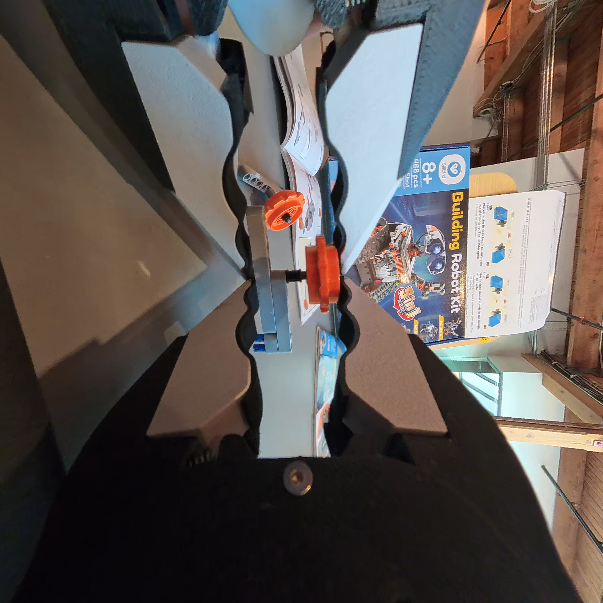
1. Please report the distance between the lens and the point at 556,424.
A) 143.6 centimeters B) 263.8 centimeters
B
2. Is the gap between the camera and the point at 284,14 smaller than 20 centimeters?
A) No B) Yes
B
3. How much is the distance from the point at 300,139 to the point at 289,253?
A) 8.2 centimeters B) 12.1 centimeters
B
4. Check whether the distance from the camera to the point at 303,324 is below 10 centimeters.
A) Yes B) No
B
